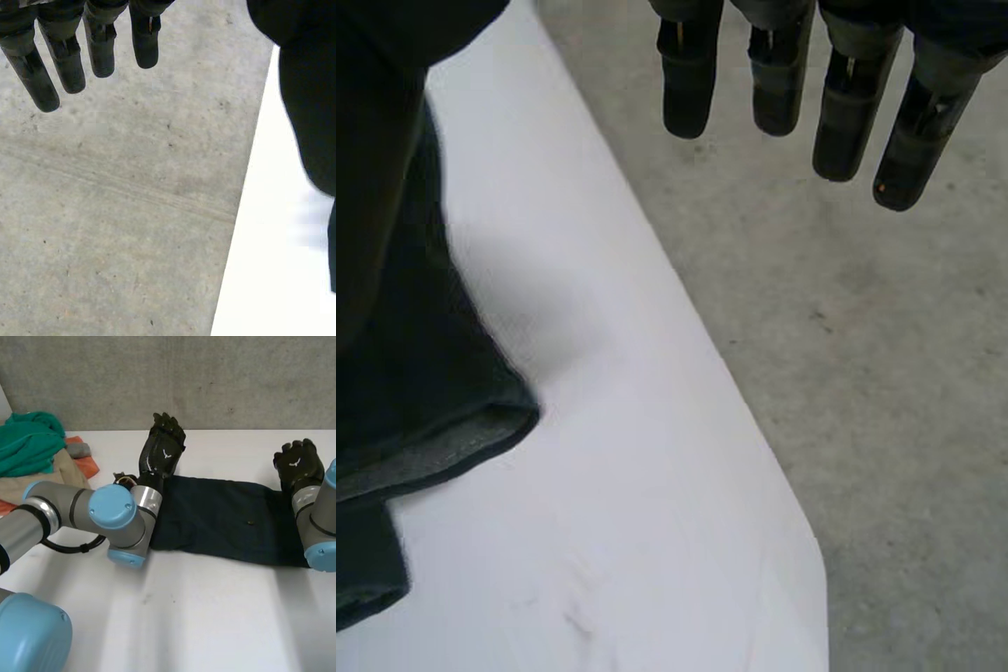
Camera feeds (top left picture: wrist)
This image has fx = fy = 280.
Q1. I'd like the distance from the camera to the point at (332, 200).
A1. 25 cm

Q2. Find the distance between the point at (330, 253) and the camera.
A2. 23 cm

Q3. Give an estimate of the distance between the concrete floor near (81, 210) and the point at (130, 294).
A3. 17 cm

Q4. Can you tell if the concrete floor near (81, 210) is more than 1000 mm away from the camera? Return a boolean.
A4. false

